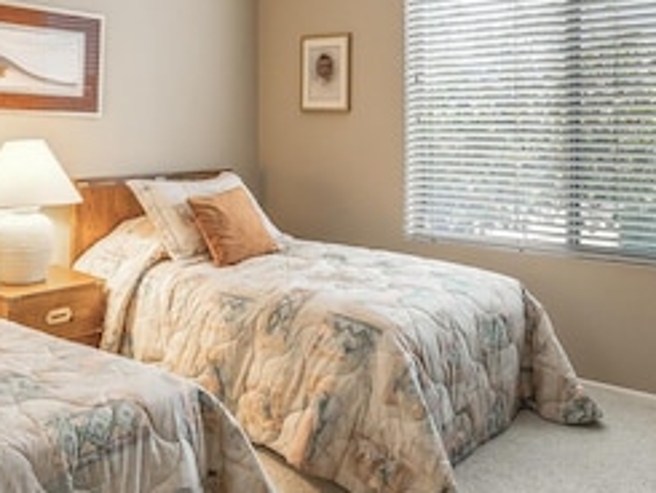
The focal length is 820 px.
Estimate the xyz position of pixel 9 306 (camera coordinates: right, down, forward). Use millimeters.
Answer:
(-1301, 233, 3402)

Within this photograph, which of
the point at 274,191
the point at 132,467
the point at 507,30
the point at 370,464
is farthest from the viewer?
the point at 274,191

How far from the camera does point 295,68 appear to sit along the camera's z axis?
4864mm

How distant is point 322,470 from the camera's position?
2.97 m

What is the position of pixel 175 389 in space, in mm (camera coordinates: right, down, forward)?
(-411, 375, 2275)

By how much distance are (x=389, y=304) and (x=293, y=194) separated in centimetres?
205

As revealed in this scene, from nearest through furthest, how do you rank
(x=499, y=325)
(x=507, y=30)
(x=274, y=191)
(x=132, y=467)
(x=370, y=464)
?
(x=132, y=467), (x=370, y=464), (x=499, y=325), (x=507, y=30), (x=274, y=191)

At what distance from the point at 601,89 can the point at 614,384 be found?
53.3 inches

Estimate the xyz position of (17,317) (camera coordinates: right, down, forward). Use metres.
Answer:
(-1.27, 0.28, 3.42)

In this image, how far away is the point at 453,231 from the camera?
4.37 m

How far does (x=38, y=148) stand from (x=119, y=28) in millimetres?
945

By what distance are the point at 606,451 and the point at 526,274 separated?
3.34ft

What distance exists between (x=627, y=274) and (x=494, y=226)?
28.3 inches

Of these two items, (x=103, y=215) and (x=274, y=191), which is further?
(x=274, y=191)

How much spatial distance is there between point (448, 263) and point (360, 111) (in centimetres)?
113

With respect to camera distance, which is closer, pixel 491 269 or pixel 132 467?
pixel 132 467

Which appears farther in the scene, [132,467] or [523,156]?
[523,156]

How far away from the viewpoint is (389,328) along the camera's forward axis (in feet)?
9.52

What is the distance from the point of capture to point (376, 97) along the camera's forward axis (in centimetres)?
455

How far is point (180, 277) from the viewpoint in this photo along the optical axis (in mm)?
3612

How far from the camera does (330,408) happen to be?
9.66 feet

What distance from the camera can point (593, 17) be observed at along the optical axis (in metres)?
3.69

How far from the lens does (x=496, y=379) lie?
3.37m
